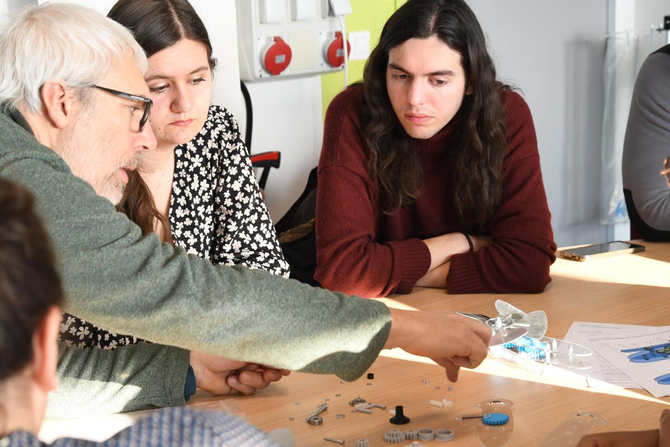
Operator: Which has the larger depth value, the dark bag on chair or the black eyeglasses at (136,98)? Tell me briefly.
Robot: The dark bag on chair, I'd say.
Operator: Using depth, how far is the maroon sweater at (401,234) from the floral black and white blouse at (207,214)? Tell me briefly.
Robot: Somewhere around 0.42 m.
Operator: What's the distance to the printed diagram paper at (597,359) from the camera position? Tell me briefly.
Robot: 1.93 m, roughly.
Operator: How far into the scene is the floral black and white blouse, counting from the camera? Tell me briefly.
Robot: Looks like 2.37 m.
